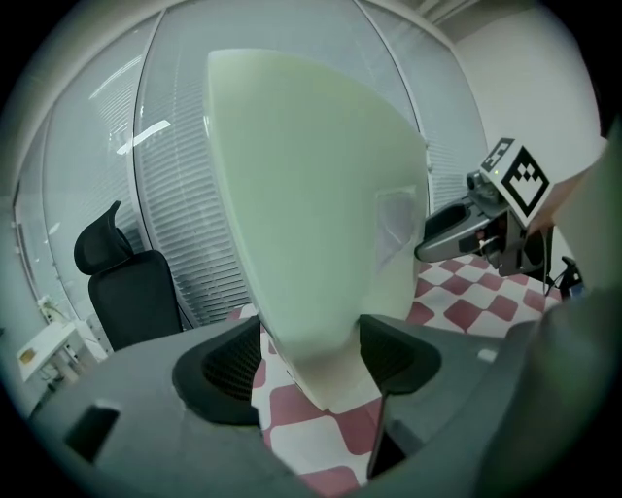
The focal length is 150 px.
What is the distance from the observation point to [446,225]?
186 mm

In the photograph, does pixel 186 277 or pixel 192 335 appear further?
pixel 186 277

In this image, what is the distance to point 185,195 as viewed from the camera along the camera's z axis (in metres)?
0.35

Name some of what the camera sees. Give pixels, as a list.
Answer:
- box [311,195]

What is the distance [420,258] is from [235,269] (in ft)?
1.58

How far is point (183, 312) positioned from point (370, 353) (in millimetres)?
644

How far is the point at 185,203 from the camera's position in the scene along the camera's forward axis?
0.35 m

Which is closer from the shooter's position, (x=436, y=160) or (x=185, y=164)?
(x=185, y=164)

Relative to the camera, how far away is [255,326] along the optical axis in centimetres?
7.5

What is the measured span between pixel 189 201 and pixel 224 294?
32.3 centimetres

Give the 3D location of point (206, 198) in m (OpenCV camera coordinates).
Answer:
(-0.311, -0.142, 0.368)

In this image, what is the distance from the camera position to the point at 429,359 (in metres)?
0.04

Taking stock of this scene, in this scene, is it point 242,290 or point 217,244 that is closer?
point 217,244

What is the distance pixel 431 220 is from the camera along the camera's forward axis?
0.20 meters

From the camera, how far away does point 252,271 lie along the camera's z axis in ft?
0.18

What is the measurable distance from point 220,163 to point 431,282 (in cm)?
48.9

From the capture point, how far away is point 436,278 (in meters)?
0.35

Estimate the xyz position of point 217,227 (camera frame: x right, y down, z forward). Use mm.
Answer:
(-286, -60, 397)
